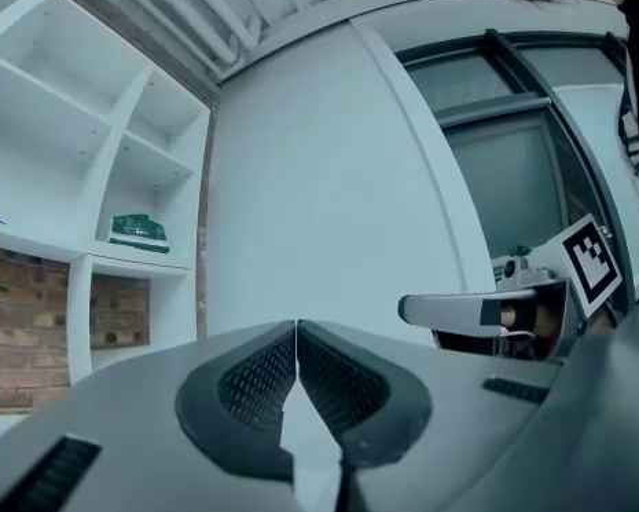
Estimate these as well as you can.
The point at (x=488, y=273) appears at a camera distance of 21.3 inches.
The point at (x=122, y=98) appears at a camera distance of 14.3 inches.
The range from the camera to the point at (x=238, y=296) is 33.6 inches.
